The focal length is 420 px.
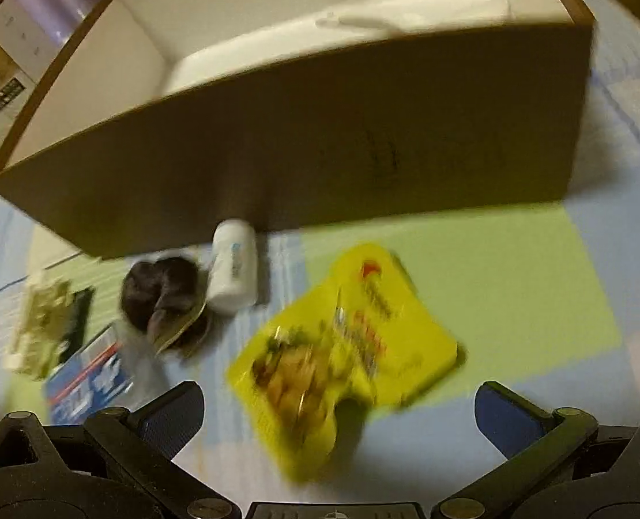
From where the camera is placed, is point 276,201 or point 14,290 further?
point 14,290

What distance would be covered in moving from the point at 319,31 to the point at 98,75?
20.1 cm

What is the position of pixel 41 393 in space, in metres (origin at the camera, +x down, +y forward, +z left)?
(0.102, 0.278, 0.222)

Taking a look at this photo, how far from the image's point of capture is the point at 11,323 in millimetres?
332

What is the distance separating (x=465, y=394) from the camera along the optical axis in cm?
18.1

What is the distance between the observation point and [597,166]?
0.208m

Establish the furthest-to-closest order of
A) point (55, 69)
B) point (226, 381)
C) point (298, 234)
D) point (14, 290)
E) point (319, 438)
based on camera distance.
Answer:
point (14, 290), point (55, 69), point (298, 234), point (226, 381), point (319, 438)

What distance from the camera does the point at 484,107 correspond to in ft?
0.508

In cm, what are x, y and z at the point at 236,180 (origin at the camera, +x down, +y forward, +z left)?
(-4.0, 21.3, 4.2)

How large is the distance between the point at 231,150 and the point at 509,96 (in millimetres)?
122

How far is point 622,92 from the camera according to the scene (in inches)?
8.78

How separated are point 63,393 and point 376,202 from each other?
8.76 inches

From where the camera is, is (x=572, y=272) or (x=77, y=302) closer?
(x=572, y=272)

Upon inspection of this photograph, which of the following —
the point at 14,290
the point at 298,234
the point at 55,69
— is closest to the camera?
the point at 298,234

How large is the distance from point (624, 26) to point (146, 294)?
40.3 centimetres

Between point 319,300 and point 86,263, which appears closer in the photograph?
point 319,300

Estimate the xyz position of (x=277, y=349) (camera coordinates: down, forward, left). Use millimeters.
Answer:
(44, 206, 21)

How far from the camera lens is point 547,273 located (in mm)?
193

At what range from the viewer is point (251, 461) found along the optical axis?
0.201m

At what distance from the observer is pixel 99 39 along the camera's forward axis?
322 millimetres

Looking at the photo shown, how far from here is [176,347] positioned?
0.239m

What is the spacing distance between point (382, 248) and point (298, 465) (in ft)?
0.372

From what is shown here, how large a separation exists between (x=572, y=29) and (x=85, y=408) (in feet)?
0.970
